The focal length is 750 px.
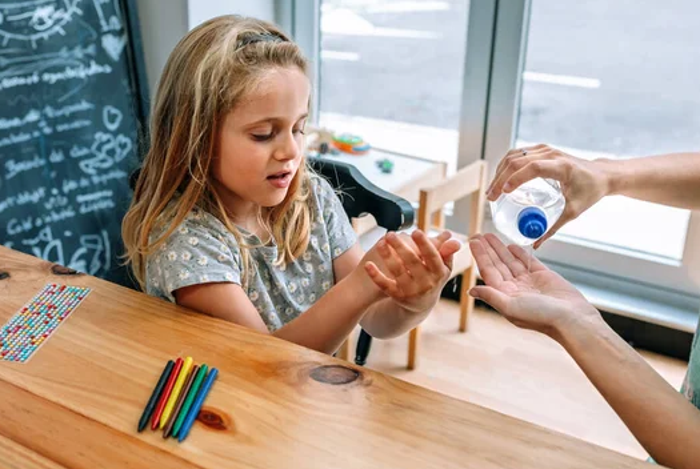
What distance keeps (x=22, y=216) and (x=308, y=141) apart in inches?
35.1

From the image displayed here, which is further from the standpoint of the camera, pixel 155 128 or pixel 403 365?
pixel 403 365

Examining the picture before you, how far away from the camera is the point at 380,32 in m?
2.67

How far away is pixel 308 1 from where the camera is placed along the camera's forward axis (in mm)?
2703

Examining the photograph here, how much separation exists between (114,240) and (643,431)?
81.1 inches

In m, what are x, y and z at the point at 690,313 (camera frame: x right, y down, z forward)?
(1.08, 0.25, 2.43)

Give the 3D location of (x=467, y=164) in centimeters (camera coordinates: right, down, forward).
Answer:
(41, -25, 265)

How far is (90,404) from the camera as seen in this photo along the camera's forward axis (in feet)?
2.49

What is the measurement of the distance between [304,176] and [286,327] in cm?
34

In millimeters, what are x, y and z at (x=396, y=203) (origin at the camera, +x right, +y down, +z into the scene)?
(99, -67, 1611)

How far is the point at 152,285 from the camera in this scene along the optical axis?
1.14 meters

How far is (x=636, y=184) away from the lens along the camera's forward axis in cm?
119

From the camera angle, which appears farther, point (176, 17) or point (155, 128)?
point (176, 17)

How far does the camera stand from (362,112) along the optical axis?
2.83 metres

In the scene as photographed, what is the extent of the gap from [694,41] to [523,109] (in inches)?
21.7

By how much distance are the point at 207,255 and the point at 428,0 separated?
1714 mm

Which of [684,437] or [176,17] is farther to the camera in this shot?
[176,17]

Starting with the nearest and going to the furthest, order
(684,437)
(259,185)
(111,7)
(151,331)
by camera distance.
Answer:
(684,437)
(151,331)
(259,185)
(111,7)

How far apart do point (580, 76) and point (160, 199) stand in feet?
5.53

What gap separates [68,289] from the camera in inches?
39.5

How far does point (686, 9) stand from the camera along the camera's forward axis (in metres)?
2.21

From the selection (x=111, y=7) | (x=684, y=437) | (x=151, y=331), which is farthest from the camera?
(x=111, y=7)

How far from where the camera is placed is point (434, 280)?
0.98 m
